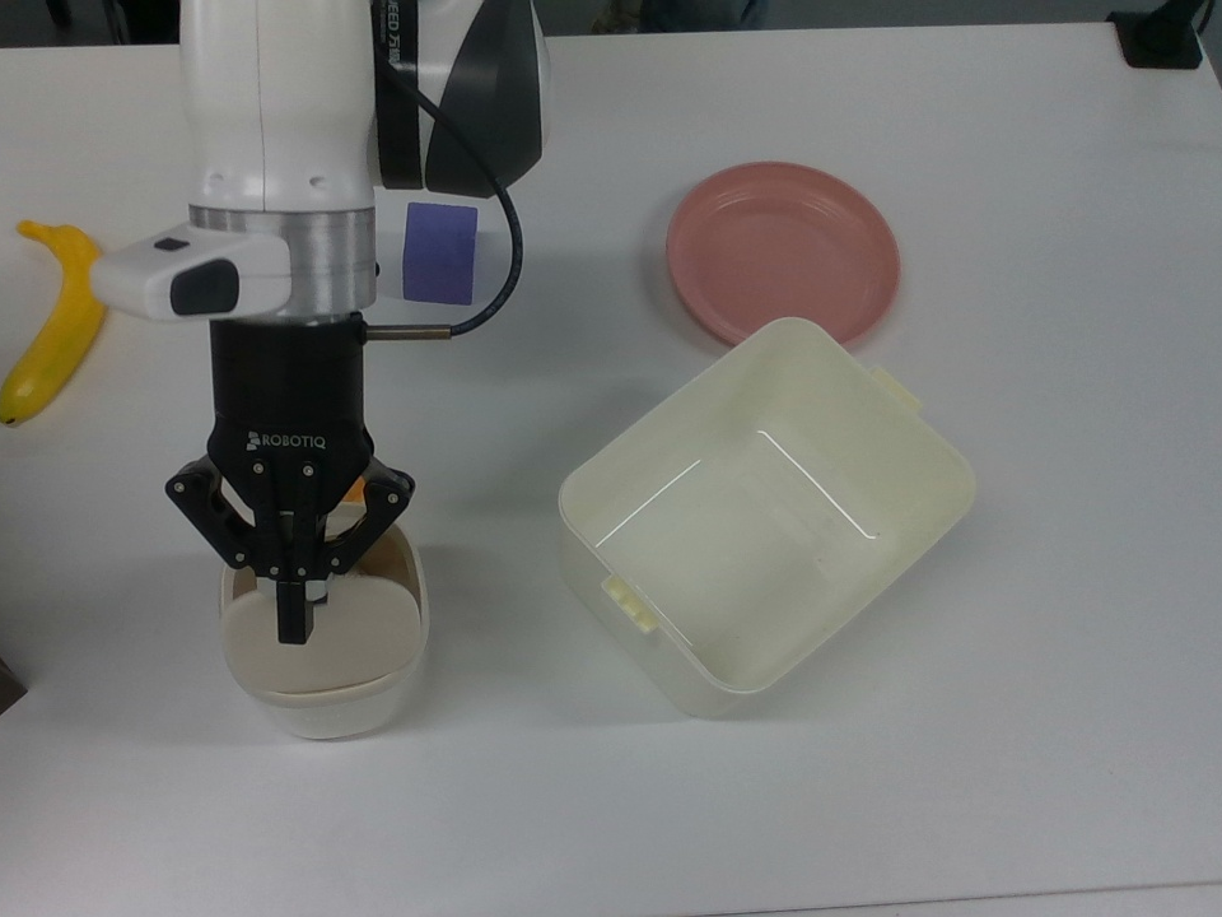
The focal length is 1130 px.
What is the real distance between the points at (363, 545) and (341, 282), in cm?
13.8
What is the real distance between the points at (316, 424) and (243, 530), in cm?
9.5
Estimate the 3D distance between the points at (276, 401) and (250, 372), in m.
0.018
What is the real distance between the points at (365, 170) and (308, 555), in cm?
19.5
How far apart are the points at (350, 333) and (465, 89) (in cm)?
13.5
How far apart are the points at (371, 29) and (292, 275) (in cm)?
11.7
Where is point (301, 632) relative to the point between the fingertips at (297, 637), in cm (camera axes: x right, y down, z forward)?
0.4, -0.5, -1.4
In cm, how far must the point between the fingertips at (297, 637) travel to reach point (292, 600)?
2.9
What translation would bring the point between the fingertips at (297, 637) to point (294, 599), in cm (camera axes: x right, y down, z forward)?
0.2, -2.3, -1.9
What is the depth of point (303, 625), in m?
0.598
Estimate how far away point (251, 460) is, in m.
0.564
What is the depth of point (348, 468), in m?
0.569
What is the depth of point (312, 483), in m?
0.564
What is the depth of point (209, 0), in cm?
48.4
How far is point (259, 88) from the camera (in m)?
0.487
